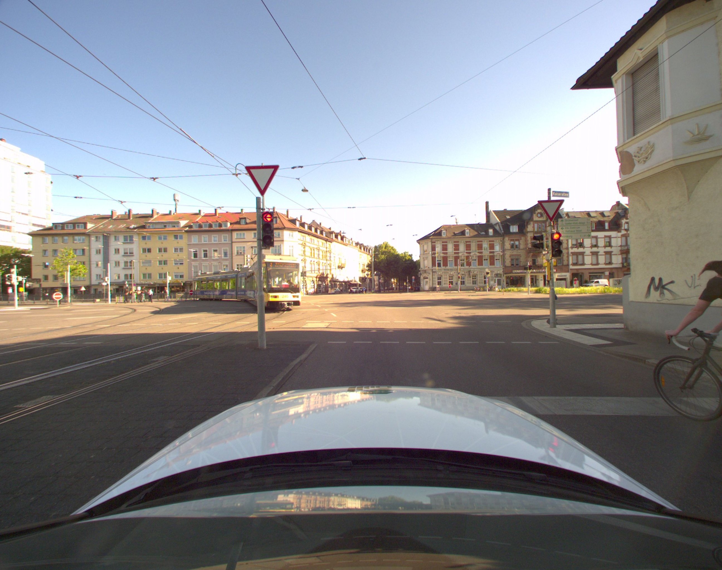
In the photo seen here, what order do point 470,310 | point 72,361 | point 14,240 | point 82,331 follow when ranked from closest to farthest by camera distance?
point 72,361 → point 82,331 → point 470,310 → point 14,240

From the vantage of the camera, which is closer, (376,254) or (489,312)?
(489,312)

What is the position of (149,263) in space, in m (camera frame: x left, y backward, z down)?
(46.76, -58.48, -4.22)

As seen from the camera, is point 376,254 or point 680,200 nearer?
point 680,200

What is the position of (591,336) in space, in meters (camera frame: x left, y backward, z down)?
(-6.06, -7.26, 1.42)

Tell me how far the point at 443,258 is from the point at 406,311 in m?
45.9

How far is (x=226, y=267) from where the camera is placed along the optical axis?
58.8 m

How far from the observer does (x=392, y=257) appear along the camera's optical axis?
69861 mm

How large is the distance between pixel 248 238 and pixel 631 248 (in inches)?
2400

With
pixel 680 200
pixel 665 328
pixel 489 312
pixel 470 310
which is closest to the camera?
pixel 665 328

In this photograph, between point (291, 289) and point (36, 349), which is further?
point (291, 289)

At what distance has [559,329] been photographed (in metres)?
8.42

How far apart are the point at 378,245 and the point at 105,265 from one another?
61036 mm

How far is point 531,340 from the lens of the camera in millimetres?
7080

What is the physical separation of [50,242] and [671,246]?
305 feet

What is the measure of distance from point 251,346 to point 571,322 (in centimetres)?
1035

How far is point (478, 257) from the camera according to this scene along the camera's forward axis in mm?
57382

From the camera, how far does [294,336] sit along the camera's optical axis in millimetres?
7646

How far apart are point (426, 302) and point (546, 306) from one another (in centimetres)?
767

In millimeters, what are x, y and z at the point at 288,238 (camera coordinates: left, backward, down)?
(16711, -58440, -9634)

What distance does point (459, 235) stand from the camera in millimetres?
57456

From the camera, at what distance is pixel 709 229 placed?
5772 mm

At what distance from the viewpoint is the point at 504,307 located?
51.7 ft
